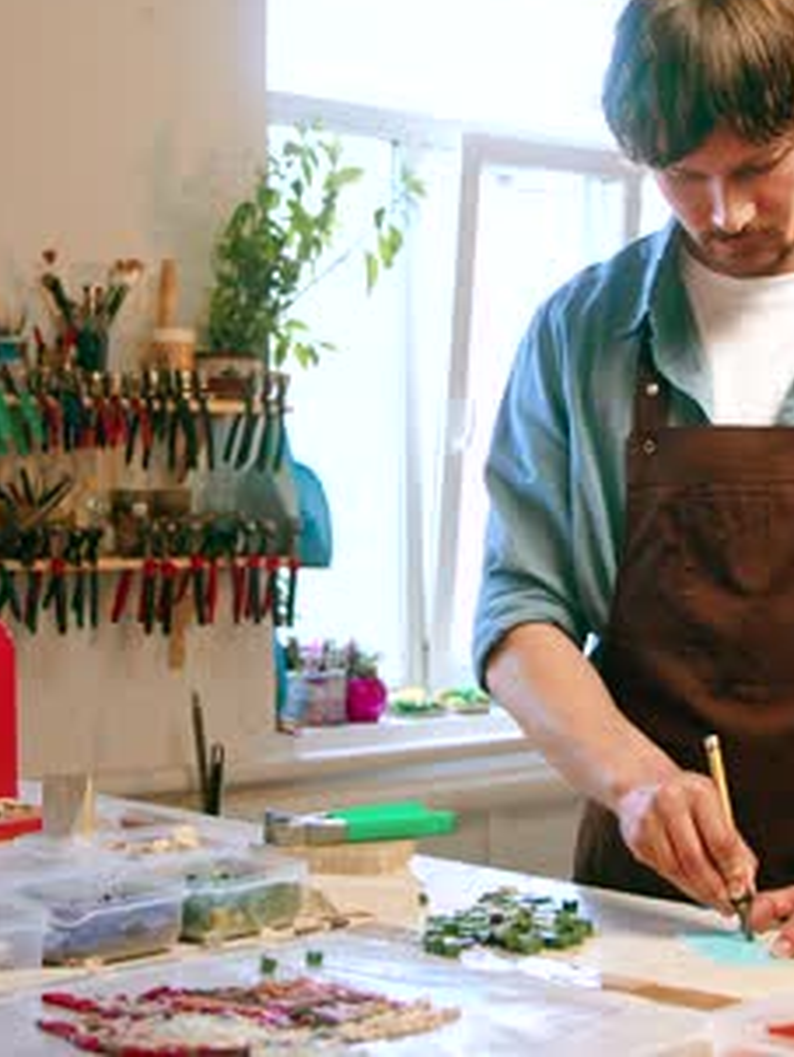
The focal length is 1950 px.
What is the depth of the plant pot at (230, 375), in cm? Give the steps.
Opposite edges: (196, 369), (264, 375)
Real size ~ 13.8 cm
Size in pixels = sqrt((264 - 196)**2 + (375 - 369)**2) = 68 px
Depth = focal length * real size / size in pixels = 1950 * 13.8 / 68 = 395.7 cm
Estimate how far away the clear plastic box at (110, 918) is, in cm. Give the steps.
Opposite edges: (19, 891), (177, 884)
Real size ~ 13.5 cm
Size in pixels = sqrt((177 - 19)**2 + (891 - 884)**2) = 158 px
Depth = focal length * real size / size in pixels = 1950 * 13.5 / 158 = 166.6 cm
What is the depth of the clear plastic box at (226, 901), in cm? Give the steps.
Opposite edges: (166, 868), (303, 868)
Real size ~ 12.2 cm
Size in pixels = 303 - 166 = 137 px
Depth = focal length * real size / size in pixels = 1950 * 12.2 / 137 = 173.6 cm
